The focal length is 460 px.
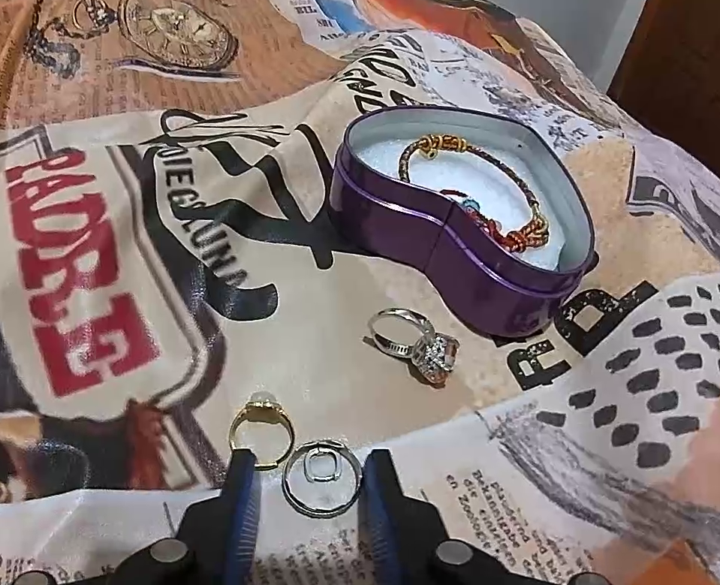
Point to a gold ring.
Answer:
(260, 429)

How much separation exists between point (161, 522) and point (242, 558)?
32 mm

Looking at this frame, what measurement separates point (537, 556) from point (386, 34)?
465 millimetres

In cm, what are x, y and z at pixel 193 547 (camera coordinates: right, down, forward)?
(-3.1, 4.8, 7.3)

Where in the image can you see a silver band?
(317, 488)

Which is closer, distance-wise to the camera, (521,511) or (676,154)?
(521,511)

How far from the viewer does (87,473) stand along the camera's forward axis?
96mm

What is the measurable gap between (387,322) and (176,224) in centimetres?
8.4

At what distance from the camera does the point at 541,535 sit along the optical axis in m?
0.114

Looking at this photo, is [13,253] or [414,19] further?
[414,19]

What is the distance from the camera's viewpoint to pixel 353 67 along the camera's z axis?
10.45 inches

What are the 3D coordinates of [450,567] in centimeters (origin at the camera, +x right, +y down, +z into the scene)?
(1.7, 4.8, 7.0)

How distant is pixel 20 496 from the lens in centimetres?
8.5

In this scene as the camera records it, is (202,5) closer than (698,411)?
No

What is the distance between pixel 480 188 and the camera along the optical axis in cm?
17.6

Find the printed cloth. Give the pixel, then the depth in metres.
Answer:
(73,257), 0.133 metres

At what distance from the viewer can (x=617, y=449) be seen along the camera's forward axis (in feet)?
0.400

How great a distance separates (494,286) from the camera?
148mm

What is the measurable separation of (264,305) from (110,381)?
0.184 feet

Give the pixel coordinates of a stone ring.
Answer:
(417,342)

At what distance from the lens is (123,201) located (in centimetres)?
15.5
